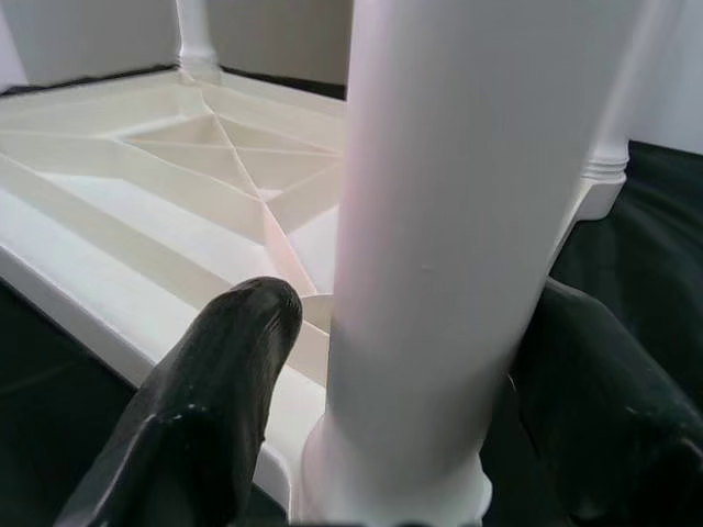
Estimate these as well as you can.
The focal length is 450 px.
Determine the distance from the spot at pixel (540, 249) to the spot at pixel (472, 154). I need it in centimeters.
Answer:
Roughly 1.9 cm.
Could you estimate how far the spot at pixel (618, 379) is from the camera in centimeters?
Answer:
Roughly 6.1 cm.
Checking: how far is the spot at pixel (484, 254) from the spot at pixel (516, 201) in centimeters?
Answer:
Roughly 0.8 cm.
does the spot at pixel (540, 249) sit further than 4 cm away from the lens
Answer yes or no.
Answer:
Yes.
